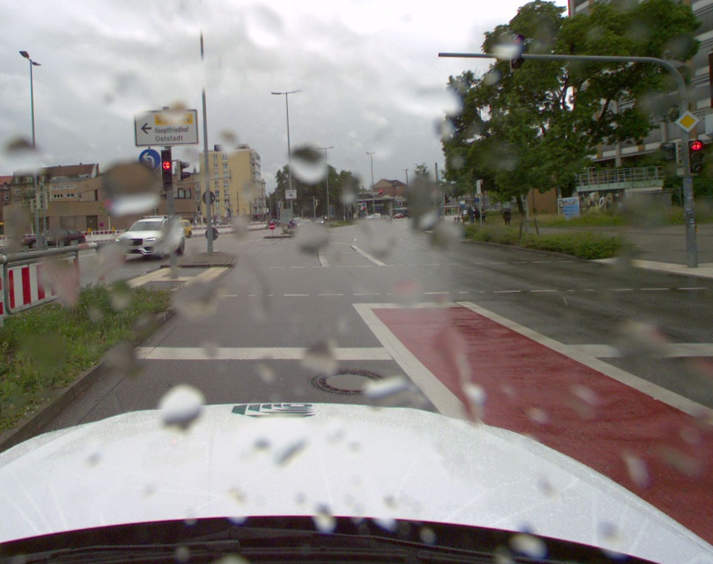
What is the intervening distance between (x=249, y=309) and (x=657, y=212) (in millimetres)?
33600

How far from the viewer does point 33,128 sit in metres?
27.4

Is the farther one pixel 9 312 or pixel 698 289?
pixel 698 289

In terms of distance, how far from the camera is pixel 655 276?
500 inches

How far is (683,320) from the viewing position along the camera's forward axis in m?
7.87

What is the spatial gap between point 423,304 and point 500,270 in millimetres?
5793

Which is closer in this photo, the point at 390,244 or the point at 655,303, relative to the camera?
the point at 655,303

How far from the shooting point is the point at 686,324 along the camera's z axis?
296 inches

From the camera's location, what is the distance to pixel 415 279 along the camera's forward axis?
41.6 feet

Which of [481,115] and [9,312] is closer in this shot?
[9,312]

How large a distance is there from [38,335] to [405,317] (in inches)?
198

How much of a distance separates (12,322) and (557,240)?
18076mm

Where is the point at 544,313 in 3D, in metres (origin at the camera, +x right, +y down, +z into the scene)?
(2.75, 0.42, 8.32)

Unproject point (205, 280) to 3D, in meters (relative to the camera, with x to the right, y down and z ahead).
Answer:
(-3.86, 0.00, 12.08)

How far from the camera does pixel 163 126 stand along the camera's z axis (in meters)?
12.1

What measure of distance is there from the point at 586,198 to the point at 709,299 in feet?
97.8

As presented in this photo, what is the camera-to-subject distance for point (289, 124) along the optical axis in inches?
1582

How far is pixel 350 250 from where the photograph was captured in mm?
23235

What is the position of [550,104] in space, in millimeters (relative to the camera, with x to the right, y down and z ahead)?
(19524, -18294, 53751)

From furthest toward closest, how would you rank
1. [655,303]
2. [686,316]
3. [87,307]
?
[655,303] → [686,316] → [87,307]

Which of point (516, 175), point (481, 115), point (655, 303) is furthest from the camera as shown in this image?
point (481, 115)

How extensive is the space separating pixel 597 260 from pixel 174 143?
13104 mm

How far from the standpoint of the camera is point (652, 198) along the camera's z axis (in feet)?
114
